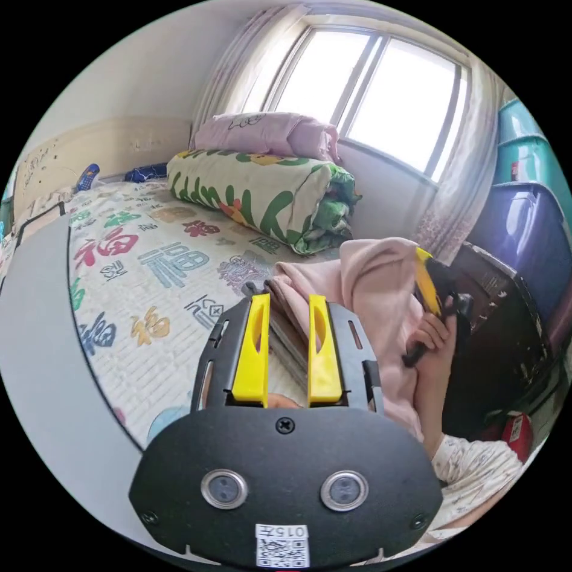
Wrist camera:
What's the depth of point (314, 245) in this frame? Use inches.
Approx. 25.5 inches.
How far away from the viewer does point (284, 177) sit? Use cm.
Approx. 46.8 centimeters.
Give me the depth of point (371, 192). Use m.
Approx. 0.850 meters.
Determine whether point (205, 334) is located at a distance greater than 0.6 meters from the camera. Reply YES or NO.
NO.
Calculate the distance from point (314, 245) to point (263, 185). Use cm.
Approx. 29.4 centimeters.
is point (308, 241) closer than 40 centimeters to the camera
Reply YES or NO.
NO.
